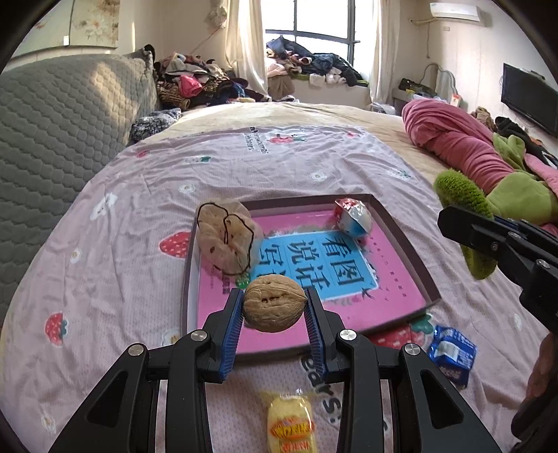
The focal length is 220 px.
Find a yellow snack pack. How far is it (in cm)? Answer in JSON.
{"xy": [291, 422], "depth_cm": 13.1}
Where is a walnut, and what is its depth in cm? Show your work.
Location: (274, 303)
Edge pixels: (243, 303), (306, 303)
Apparent span = 306 − 243 = 63 px
Physical span ≈ 3.2 cm
Depth = focal length × physical span ÷ apparent span = 220 × 3.2 ÷ 63 = 11.2 cm
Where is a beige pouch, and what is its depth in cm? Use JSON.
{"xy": [227, 240], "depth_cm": 27.0}
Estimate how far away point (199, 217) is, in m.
0.285
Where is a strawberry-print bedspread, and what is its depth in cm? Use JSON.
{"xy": [105, 279], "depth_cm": 24.7}
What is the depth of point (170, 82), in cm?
117.6
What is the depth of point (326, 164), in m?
0.478
